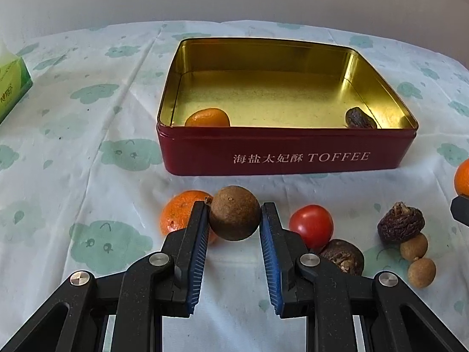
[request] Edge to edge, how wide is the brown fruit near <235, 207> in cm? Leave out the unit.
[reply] 2.2
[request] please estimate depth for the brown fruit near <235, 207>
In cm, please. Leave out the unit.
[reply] 10.9
